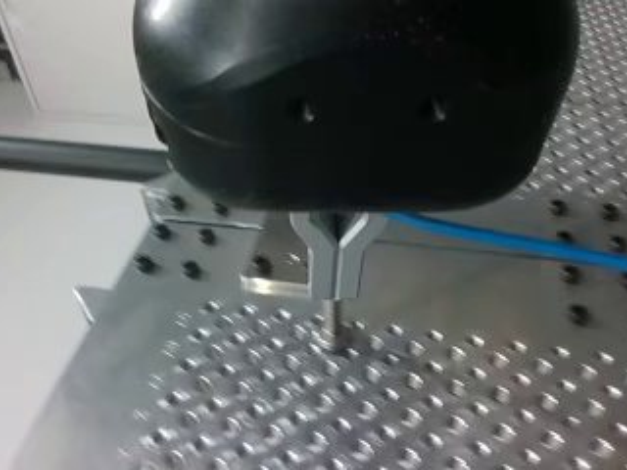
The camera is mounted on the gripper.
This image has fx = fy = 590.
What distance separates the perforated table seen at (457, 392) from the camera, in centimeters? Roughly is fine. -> 29 centimeters, roughly.
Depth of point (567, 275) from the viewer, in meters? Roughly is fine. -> About 0.33 meters.
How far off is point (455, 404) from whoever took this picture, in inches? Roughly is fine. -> Estimated at 11 inches.
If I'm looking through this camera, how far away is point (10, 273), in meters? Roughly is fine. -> 1.39 meters.
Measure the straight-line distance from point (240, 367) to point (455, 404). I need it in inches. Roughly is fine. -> Around 4 inches, point to point.
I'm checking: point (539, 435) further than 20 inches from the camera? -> no
